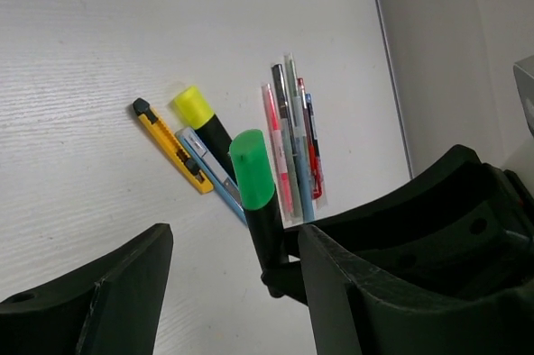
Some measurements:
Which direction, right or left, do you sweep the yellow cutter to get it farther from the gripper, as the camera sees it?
left
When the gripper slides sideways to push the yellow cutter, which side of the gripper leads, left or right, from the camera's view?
left
